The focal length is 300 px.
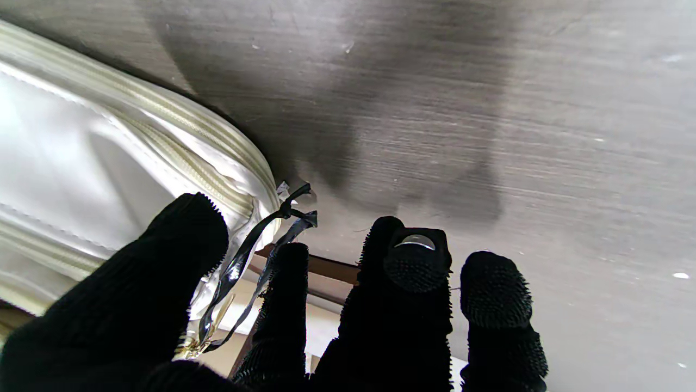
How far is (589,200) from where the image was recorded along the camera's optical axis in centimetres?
8.8

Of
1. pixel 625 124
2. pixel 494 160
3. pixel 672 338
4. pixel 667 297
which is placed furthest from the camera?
pixel 672 338

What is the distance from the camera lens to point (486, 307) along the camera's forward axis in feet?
0.285

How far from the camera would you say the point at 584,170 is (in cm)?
8.0

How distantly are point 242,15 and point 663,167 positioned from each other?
0.112 metres

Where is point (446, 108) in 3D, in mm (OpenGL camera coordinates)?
(29, 27, -80)

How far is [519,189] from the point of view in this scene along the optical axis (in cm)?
9.5

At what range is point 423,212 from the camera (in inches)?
5.07

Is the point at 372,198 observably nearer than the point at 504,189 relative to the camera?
No

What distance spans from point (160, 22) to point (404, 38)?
3.06 inches

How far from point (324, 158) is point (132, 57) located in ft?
0.272

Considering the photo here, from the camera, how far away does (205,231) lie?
77 millimetres

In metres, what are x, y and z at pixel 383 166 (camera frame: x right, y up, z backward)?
(0.016, 0.016, -0.112)

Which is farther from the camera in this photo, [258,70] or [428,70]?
[258,70]

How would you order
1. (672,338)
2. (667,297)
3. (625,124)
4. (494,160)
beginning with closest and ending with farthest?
(625,124), (494,160), (667,297), (672,338)

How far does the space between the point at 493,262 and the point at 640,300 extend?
0.293 ft

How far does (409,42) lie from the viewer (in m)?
0.068

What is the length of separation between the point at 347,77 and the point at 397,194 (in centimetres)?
5.6

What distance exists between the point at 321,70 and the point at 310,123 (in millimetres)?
24

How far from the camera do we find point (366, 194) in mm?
134

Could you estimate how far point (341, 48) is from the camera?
0.076 metres

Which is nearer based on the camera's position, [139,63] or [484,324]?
[484,324]

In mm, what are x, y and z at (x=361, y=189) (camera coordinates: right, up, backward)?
(9, 8, -132)
